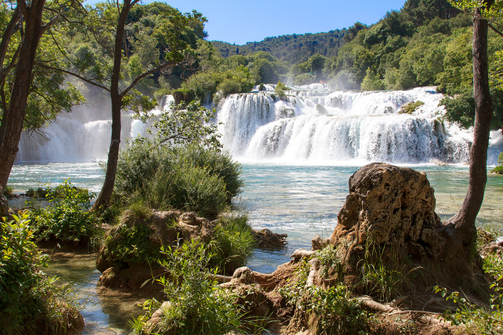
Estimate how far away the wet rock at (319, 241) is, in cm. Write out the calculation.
Endpoints: (311, 242), (329, 242)
Physical span ≈ 23.3 cm
Span in the image = 329 − 311 = 18 px
Focal length ≈ 340 px
Distance from the camera = focal length × physical span ÷ span in the image = 340 × 23.3 ÷ 18 = 440.1 cm
